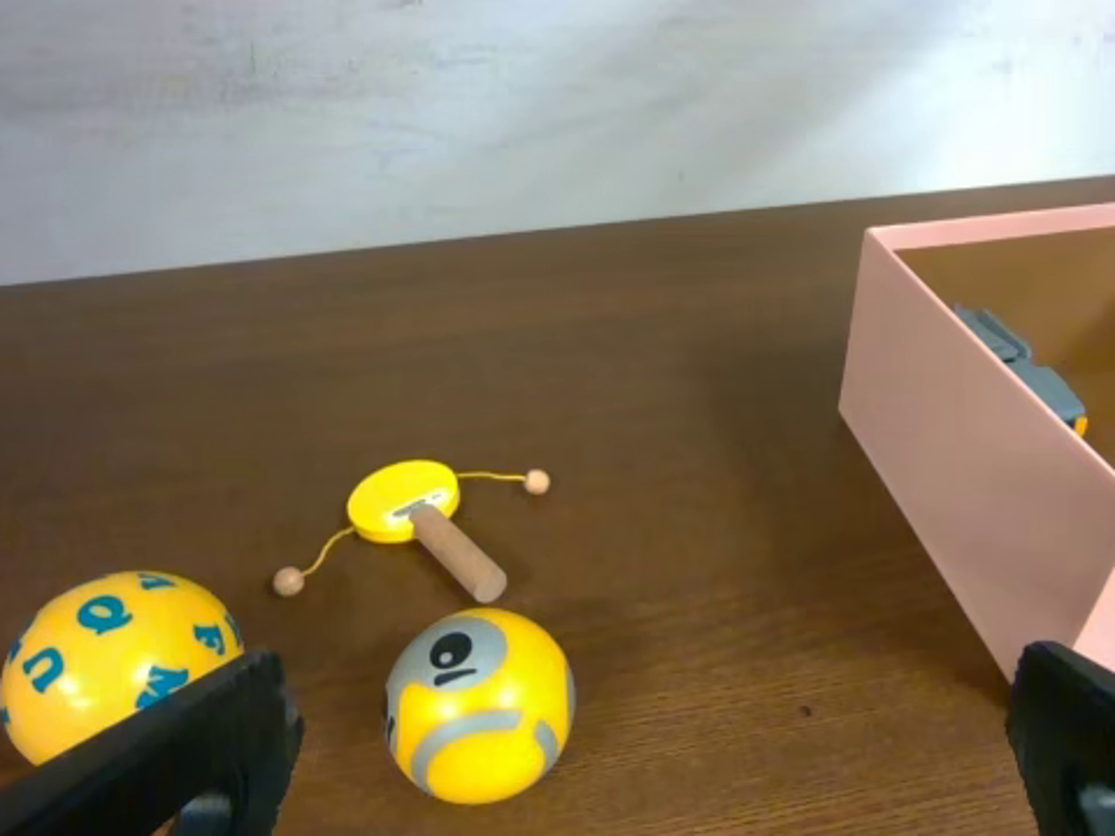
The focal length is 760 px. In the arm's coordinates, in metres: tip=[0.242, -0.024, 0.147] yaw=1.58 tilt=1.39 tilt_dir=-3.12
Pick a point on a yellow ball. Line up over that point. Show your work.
Yellow ball: pixel (133, 635)
Spot straight below the gripper: below the image
Error right in the image ≈ -0.159 m
Error up in the image ≈ 0.083 m
Image right, in the arm's axes = (cos(yaw), sin(yaw)) = (cos(1.58), sin(1.58)) = (-0.009, 1.000)
Image up, in the arm's axes = (-sin(yaw), cos(yaw)) = (-1.000, -0.009)
Move = error right · image right + error up · image up = -0.159 · (-0.009, 1.000) + 0.083 · (-1.000, -0.009) = (-0.082, -0.160) m
Goal = tip + move = (0.242, -0.024) + (-0.082, -0.160) = (0.160, -0.184) m
Length of the move = √((-0.082)² + (-0.160)²) = 0.180 m
Lined up before the move (within 0.02 m)? 0.180 ≥ 0.02, so no
